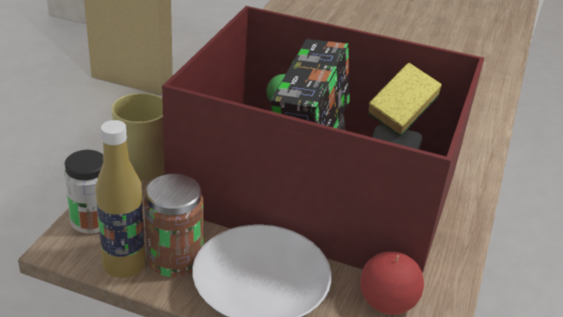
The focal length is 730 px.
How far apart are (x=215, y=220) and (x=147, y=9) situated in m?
1.783

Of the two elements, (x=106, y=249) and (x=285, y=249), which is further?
(x=285, y=249)

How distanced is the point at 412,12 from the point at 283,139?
36.69 inches

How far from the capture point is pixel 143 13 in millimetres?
2732

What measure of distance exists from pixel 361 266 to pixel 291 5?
90.2 cm

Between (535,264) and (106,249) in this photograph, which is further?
(535,264)

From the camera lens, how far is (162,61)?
2843 millimetres

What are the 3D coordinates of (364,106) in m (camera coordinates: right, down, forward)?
(0.142, -0.089, 1.251)

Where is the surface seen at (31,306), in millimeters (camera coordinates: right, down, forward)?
(-688, 406, 1985)

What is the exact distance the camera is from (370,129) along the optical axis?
1272 millimetres

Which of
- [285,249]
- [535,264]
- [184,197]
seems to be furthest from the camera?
[535,264]

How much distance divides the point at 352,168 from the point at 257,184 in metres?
0.149

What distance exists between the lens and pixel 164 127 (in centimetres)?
104.2

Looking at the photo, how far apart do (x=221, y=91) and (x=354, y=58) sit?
0.226 metres

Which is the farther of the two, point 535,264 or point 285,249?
point 535,264

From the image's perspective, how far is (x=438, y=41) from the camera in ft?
5.485

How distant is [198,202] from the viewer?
962mm

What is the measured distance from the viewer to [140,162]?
1163 mm

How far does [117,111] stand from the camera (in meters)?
1.173

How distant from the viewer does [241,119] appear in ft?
3.230

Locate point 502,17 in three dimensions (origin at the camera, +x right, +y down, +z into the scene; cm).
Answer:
(54.0, -34.3, 180.0)

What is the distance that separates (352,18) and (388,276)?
3.059 ft

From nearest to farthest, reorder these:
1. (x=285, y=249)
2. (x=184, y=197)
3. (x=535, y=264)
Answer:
(x=184, y=197)
(x=285, y=249)
(x=535, y=264)
